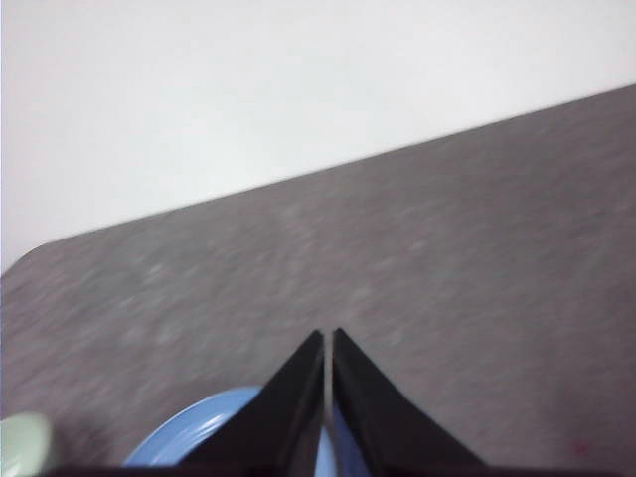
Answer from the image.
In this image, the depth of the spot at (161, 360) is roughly 51.2 cm.
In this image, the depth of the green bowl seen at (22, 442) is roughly 44.6 cm.
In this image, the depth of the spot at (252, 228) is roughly 69.5 cm.
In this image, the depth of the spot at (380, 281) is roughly 49.2 cm.
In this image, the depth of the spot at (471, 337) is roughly 39.2 cm.
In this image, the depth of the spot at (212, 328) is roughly 52.7 cm.
